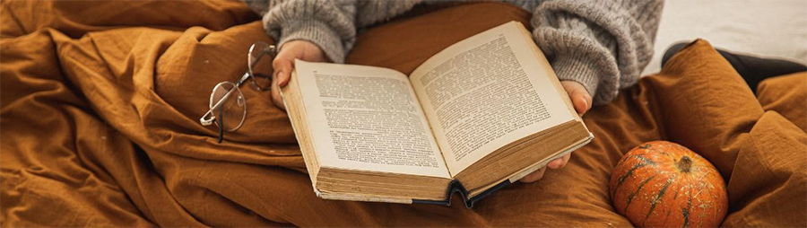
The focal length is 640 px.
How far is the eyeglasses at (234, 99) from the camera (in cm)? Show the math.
Edges: (276, 45), (216, 130)
Real span ≈ 15.5 cm
Apparent span = √((276 − 216)² + (130 − 45)²) = 104 px
Distance from the camera = focal length × real span ÷ apparent span = 640 × 15.5 ÷ 104 = 95.4 cm
